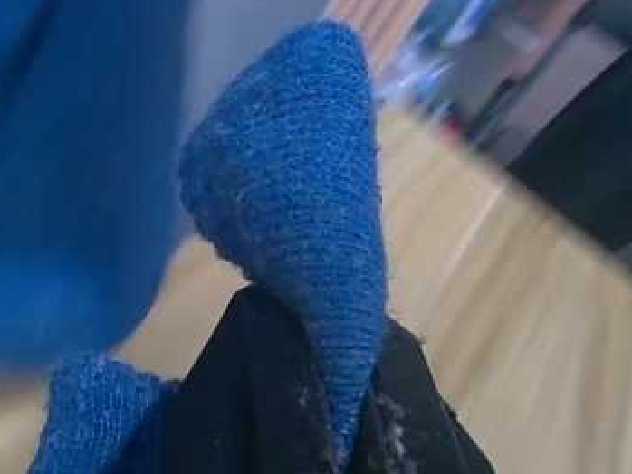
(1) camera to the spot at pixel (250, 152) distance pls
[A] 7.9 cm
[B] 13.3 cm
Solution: A
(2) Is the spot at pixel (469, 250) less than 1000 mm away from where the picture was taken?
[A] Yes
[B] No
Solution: A
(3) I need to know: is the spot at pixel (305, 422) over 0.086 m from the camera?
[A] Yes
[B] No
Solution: B
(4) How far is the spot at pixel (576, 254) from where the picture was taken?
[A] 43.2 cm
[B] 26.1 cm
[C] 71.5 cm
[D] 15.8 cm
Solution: A
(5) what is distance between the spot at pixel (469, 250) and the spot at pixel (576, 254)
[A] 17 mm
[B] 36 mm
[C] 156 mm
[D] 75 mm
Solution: D
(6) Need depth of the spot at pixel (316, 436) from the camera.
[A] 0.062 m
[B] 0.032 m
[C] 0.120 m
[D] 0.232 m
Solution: A
